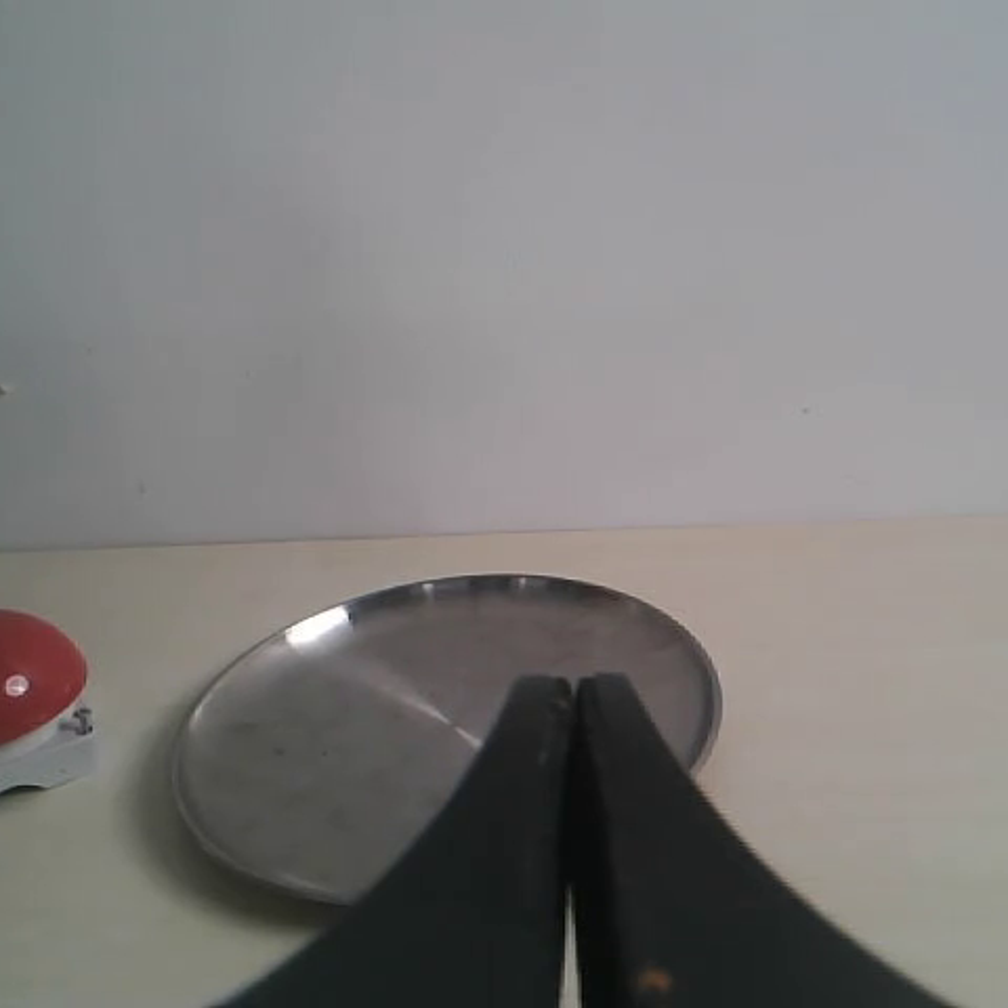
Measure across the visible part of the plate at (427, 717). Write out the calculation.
Physical span ~ 24.8 cm
Opposite edges: (183, 815), (679, 624)
Apparent span = sqrt((679 - 183)**2 + (815 - 624)**2) = 532 px
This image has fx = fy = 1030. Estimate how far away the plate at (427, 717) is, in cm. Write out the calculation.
Depth = focal length * physical span / apparent span = 1030 * 24.8 / 532 = 48.0 cm
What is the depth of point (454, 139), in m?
0.599
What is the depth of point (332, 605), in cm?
58.0
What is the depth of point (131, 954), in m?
0.389
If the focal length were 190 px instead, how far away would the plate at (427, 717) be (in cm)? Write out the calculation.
Depth = focal length * physical span / apparent span = 190 * 24.8 / 532 = 8.9 cm
